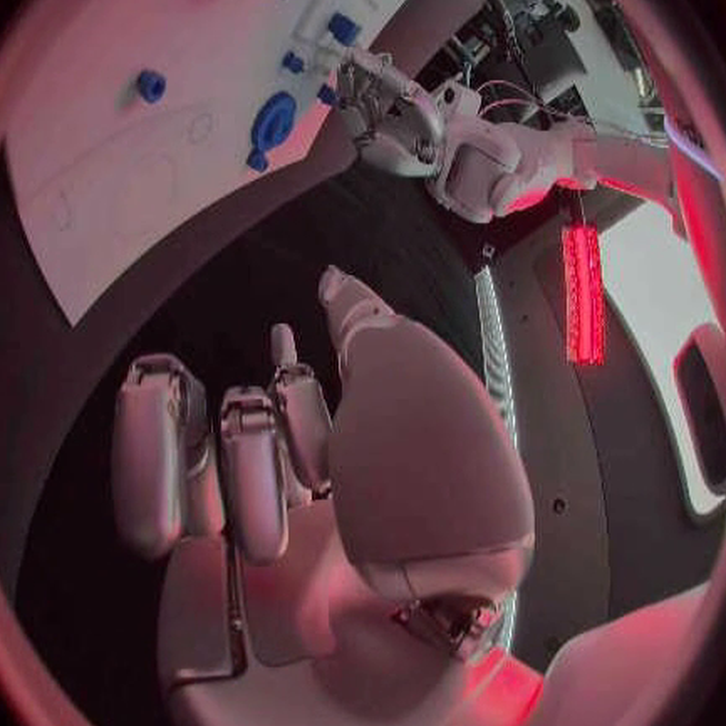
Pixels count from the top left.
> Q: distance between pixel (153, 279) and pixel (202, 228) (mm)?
83 mm
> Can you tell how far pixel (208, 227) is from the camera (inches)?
9.4 in
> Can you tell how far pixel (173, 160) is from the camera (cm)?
11.1 cm
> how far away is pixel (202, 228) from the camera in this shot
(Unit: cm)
22.7 cm
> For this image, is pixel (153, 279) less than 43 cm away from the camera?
Yes
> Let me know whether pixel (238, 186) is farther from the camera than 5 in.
Yes
